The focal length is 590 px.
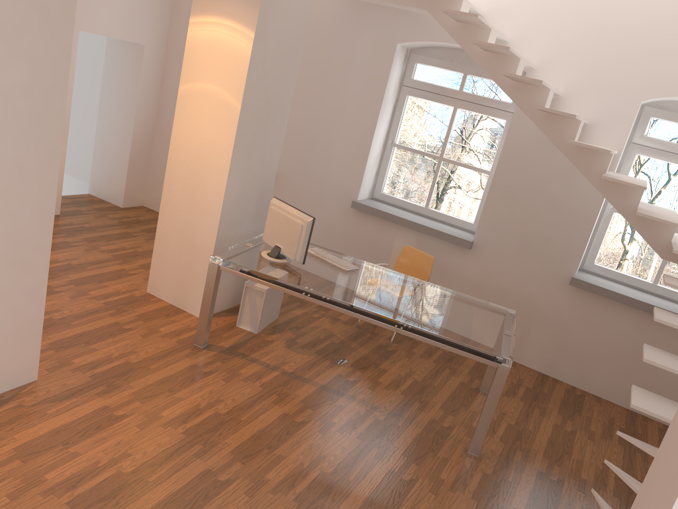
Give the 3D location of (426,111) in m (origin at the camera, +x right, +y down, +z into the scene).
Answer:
(1.18, -1.92, 7.92)

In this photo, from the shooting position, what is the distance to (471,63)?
19.2ft

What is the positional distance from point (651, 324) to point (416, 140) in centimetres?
398

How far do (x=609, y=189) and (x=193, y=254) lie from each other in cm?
336

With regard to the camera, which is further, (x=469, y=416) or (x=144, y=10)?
(x=144, y=10)

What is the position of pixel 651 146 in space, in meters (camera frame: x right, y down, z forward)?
(2.78, -0.96, 5.23)

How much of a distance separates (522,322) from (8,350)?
4325mm

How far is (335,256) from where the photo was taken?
4926 millimetres

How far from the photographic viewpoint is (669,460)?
1.85m

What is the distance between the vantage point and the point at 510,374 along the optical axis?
5.44m

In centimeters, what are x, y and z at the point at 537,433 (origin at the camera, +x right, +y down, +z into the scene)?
(152, 138, 451)

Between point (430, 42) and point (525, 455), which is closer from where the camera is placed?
point (525, 455)

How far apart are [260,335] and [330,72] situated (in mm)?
2923

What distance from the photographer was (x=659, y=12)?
188 inches

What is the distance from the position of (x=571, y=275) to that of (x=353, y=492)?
3112mm

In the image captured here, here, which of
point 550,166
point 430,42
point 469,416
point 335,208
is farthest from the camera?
point 335,208

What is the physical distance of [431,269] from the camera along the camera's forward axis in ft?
17.9

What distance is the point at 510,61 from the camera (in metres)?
4.72

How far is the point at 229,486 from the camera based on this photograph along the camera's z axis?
3.16 m

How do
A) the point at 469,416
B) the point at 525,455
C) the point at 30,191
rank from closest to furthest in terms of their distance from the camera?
the point at 30,191, the point at 525,455, the point at 469,416

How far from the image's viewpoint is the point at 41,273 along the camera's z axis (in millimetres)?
3396

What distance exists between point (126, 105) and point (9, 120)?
4441 mm

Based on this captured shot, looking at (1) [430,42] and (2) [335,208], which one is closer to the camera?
(1) [430,42]
